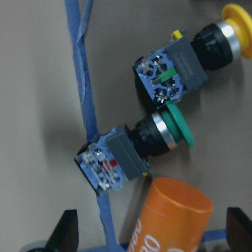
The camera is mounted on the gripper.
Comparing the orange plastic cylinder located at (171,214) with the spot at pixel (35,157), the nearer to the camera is the orange plastic cylinder located at (171,214).
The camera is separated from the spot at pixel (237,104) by 18.9 centimeters.
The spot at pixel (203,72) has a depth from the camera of 15.3 centimeters.
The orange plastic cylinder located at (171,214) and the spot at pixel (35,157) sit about 11.3 centimeters from each other.
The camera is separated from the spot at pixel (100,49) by 17.9 centimeters.
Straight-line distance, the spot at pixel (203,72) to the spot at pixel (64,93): 10.0 centimeters.
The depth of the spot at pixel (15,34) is 17.6 centimeters.
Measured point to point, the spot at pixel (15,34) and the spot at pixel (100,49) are 6.2 centimeters apart.
